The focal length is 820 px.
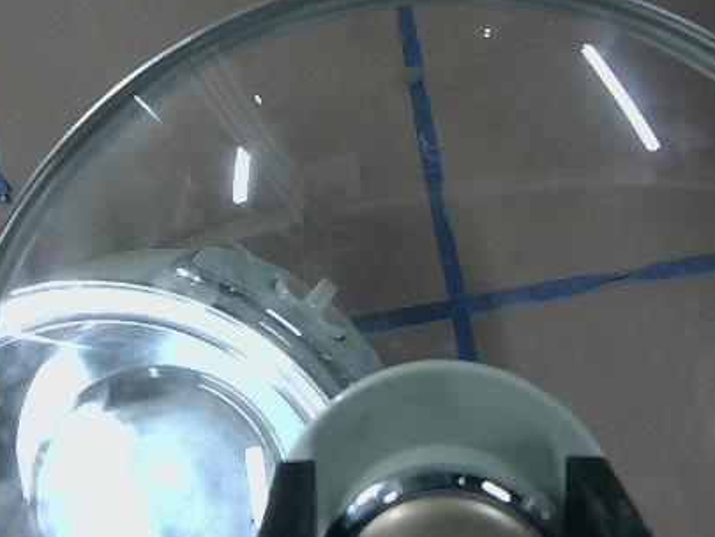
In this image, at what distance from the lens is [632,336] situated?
442 mm

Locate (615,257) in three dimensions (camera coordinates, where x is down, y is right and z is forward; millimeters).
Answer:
(-6, 140, 439)

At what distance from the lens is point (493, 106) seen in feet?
1.399

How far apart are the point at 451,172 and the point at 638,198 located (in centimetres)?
10.2

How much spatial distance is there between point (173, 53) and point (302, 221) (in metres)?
0.246

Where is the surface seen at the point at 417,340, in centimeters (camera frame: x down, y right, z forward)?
(3.9, 3.3, 44.8)

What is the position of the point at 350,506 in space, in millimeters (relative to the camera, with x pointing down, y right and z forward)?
(41, -1, 145)

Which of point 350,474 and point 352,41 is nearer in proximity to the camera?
point 350,474

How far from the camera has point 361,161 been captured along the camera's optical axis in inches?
16.76

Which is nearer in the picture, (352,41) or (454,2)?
(454,2)

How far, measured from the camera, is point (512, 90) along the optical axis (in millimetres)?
424

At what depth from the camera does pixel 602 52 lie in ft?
0.679

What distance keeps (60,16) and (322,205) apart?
0.180 meters

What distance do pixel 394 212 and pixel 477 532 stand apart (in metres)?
0.316

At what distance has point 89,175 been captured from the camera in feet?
0.675

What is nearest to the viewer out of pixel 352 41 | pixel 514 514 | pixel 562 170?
pixel 514 514

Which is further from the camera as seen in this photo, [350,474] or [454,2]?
[454,2]

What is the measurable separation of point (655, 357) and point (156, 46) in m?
0.322

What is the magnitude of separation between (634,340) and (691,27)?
0.896 feet

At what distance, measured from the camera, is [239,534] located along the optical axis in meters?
0.261

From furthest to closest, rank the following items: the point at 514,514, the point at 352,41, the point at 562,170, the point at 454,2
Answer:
the point at 562,170 > the point at 352,41 > the point at 454,2 > the point at 514,514

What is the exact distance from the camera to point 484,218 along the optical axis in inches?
17.42

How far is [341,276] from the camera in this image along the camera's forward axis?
1.472ft
